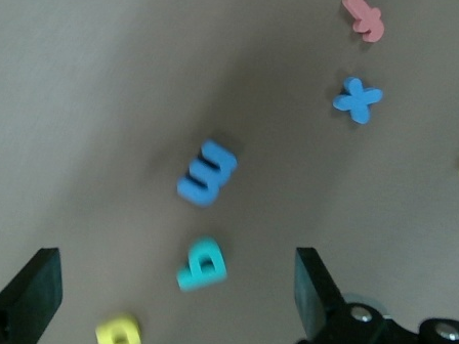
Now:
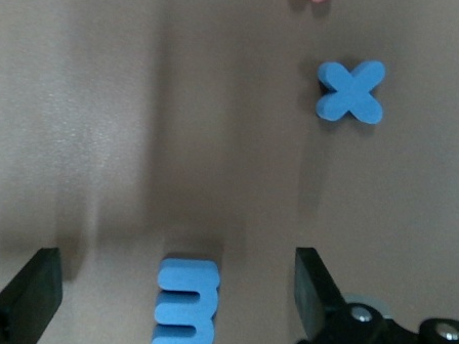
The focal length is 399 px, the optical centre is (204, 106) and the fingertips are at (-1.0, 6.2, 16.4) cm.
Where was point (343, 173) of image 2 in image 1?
[329, 143]
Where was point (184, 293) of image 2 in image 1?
[211, 164]
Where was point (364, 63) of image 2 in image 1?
[372, 88]
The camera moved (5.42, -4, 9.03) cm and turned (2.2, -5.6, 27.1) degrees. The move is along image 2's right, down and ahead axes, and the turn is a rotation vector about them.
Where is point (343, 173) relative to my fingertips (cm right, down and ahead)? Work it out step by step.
Match in image 1: (329, 143)
Lens distortion: small
Without the rotation = (329, 143) rotated by (-2.2, 5.6, -27.1) degrees = (379, 87)
Parallax in y = 87 - 173 = -86 px
Pixels from centre = 87 - 106 = -19 px
Depth = (focal length × move down - pixels from centre × move ahead) / parallax = (399 × (-4) - (-19) × 9.03) / (-86) = (-1596 - (-171.57)) / (-86) = -1424.43 / (-86) = 16.6 cm
Right of the camera = (x - centre x) × depth / focal length = (343 - 204) × 16.6 / 399 = 5.8 cm
Down from the camera = (y - centre y) × depth / focal length = (173 - 106) × 16.6 / 399 = 2.8 cm
From the fingertips = (right, down, depth) - fingertips = (5.8, 2.8, 16.6) - (-1.0, 6.2, 16.4) = (6.8, -3.4, 0.2) cm
If I closed now, would that point be between the fingertips? no
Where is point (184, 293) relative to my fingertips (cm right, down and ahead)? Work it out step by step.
Match in image 1: (211, 164)
Lens distortion: small
Without the rotation = (211, 164) rotated by (-2.2, 5.6, -27.1) degrees = (279, 161)
Parallax in y = 161 - 293 = -132 px
Pixels from centre = 161 - 106 = 55 px
Depth = (focal length × move down - pixels from centre × move ahead) / parallax = (399 × (-4) - 55 × 9.03) / (-132) = (-1596 - 496.65) / (-132) = -2092.65 / (-132) = 15.9 cm
Right of the camera = (x - centre x) × depth / focal length = (184 - 204) × 15.9 / 399 = -0.8 cm
Down from the camera = (y - centre y) × depth / focal length = (293 - 106) × 15.9 / 399 = 7.5 cm
From the fingertips = (right, down, depth) - fingertips = (-0.8, 7.5, 15.9) - (-1.0, 6.2, 16.4) = (0.2, 1.3, -0.5) cm
If I closed now, would that point be between the fingertips? maybe
